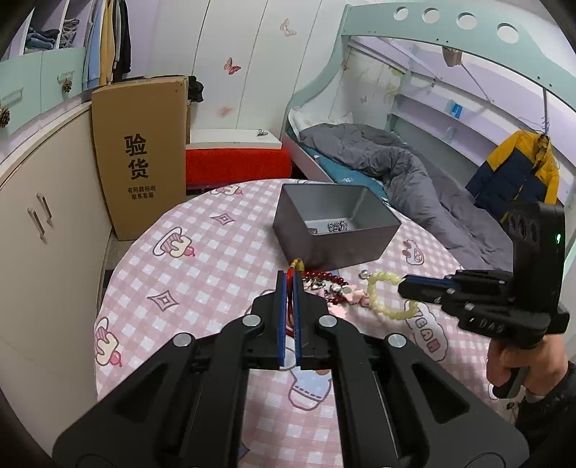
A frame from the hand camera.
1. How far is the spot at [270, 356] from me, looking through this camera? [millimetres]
66 millimetres or so.
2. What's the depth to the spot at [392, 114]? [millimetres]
The spot at [392, 114] sits about 1981 millimetres away.
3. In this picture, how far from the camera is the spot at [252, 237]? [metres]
It's about 0.290 metres away.
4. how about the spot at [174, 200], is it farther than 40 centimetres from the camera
Yes.
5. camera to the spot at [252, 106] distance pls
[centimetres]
Maybe 152.9 centimetres.
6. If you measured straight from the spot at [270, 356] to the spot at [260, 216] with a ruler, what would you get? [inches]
roughly 10.5 inches
